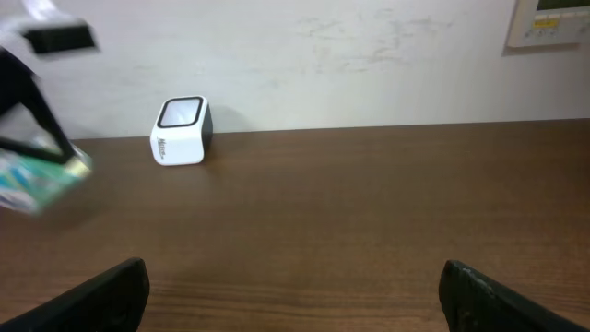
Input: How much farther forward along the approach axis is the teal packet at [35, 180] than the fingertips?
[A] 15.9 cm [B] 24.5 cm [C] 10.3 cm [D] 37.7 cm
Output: [A]
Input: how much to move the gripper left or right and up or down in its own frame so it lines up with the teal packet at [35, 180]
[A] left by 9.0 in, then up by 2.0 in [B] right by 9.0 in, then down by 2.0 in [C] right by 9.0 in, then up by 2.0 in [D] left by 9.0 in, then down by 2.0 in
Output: [D]
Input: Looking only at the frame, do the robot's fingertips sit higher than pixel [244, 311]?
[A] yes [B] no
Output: [A]
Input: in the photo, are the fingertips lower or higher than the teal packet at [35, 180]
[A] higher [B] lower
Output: [B]
